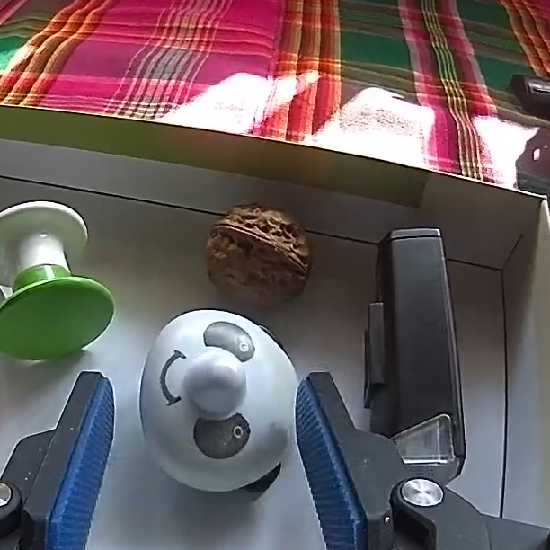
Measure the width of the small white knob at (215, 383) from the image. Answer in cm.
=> 1.5 cm
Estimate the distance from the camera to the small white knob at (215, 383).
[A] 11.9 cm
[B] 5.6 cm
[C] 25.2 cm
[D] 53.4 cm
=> [A]
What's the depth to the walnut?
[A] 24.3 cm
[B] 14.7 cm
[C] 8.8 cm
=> [B]
